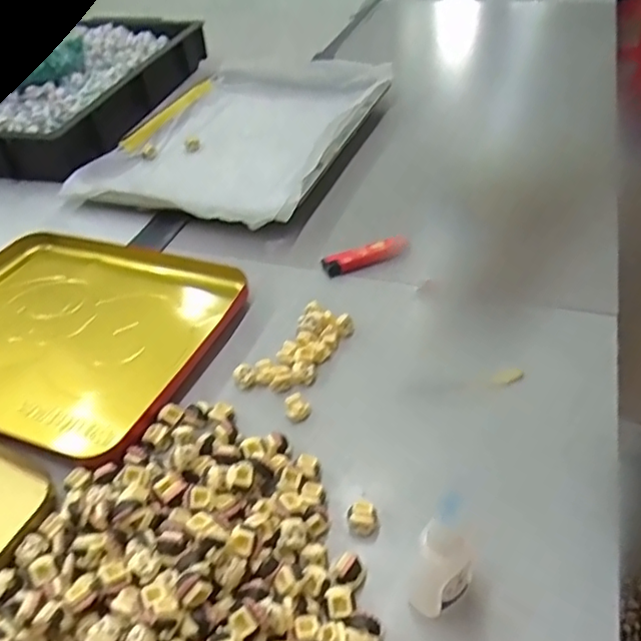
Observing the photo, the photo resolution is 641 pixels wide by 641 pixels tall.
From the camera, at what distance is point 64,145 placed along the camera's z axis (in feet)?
2.138

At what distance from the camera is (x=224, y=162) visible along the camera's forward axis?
677 millimetres

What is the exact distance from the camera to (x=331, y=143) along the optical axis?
0.627 meters

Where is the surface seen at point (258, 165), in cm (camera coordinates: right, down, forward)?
(-6.6, -16.6, 64.4)

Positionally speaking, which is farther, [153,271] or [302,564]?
[153,271]

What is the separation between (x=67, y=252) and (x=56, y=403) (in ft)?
0.590

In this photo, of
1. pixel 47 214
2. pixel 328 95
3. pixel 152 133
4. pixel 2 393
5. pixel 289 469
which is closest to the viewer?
pixel 289 469

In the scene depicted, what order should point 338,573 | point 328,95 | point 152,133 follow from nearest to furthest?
1. point 338,573
2. point 152,133
3. point 328,95

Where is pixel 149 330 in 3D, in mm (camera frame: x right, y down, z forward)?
(-133, 7, 471)

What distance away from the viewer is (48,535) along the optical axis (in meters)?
0.336

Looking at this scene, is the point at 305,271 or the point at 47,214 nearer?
the point at 305,271

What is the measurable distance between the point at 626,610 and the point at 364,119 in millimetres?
783

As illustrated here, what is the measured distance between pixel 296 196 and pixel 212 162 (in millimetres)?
177

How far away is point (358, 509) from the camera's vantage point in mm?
332

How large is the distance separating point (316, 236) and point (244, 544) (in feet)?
1.016

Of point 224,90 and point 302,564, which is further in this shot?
point 224,90

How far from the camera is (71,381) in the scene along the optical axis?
443mm

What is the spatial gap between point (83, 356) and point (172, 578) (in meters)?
0.218

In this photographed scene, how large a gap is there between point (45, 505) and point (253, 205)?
0.323m

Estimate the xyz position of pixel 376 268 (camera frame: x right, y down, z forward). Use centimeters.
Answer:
(4.8, -4.4, 51.7)

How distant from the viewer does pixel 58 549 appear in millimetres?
329

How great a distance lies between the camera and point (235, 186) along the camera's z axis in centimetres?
61.4

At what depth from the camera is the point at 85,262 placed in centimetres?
54.1
